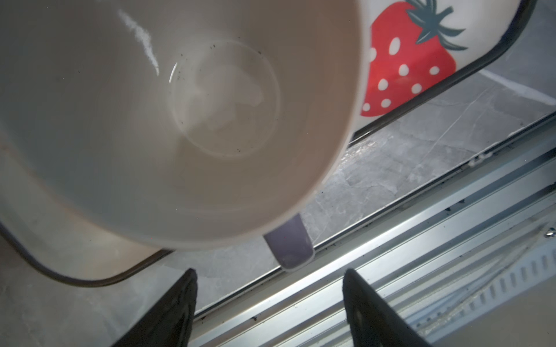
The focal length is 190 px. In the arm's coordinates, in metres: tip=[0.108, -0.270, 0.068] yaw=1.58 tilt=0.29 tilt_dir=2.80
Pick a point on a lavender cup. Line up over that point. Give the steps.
Lavender cup: pixel (180, 120)
Going straight down, the gripper lands at: (261, 225)
Gap right in the image ≈ -0.049 m
Gap up in the image ≈ 0.073 m
Image right, in the arm's axes = (cos(yaw), sin(yaw)) = (cos(1.58), sin(1.58)) = (-0.009, 1.000)
Image up, in the arm's axes = (-sin(yaw), cos(yaw)) = (-1.000, -0.009)
Move = gap right × image right + gap up × image up = -0.049 × (-0.009, 1.000) + 0.073 × (-1.000, -0.009) = (-0.073, -0.050) m
Target = tip + move = (0.108, -0.270) + (-0.073, -0.050) = (0.035, -0.320) m
Length of the move = √((-0.073)² + (-0.050)²) = 0.088 m
Lined up to begin with (within 0.02 m)? 0.088 ≥ 0.02, so no
